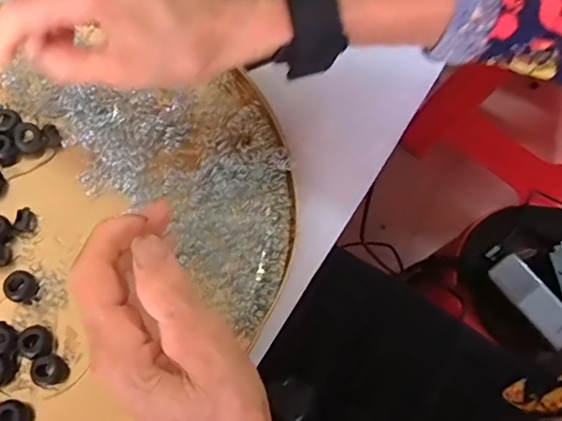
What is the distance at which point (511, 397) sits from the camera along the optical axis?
45.6cm

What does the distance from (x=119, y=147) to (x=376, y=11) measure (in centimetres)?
17.1

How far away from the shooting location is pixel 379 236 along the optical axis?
42.68 inches

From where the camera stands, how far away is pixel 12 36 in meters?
0.249

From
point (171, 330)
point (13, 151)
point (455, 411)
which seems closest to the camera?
point (171, 330)

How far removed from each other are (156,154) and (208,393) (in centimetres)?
16.5

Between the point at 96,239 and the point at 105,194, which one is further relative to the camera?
the point at 105,194

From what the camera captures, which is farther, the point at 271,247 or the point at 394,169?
the point at 394,169

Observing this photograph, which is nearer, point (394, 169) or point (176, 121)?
point (176, 121)

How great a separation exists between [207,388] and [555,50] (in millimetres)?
236

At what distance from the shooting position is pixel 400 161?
1.076 meters

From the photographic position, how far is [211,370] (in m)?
0.215

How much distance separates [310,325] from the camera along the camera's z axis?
47.4 cm

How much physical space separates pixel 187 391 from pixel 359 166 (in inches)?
7.30

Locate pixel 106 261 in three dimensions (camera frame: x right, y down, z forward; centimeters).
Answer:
(-7.9, 2.3, 23.5)

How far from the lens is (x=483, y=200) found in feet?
3.471

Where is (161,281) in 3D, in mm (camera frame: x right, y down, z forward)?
(-50, 30, 220)

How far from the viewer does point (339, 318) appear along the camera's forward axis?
0.482 meters

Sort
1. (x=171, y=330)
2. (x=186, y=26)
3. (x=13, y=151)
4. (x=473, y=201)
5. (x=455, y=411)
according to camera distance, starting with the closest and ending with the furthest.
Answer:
(x=171, y=330), (x=186, y=26), (x=13, y=151), (x=455, y=411), (x=473, y=201)

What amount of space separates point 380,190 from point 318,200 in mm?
769

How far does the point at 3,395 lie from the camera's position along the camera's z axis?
0.897 feet

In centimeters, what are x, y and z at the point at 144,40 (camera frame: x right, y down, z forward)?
(-6.5, -8.1, 24.5)

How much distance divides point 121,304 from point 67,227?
0.342ft
